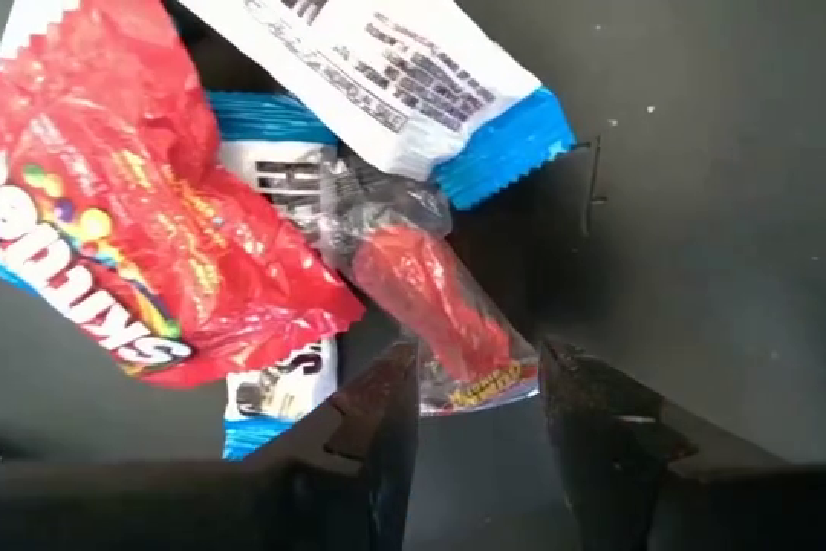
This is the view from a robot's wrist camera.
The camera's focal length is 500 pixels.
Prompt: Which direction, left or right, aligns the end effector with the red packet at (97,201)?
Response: left

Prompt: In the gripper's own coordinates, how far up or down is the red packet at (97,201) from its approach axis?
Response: up 3.5 centimeters

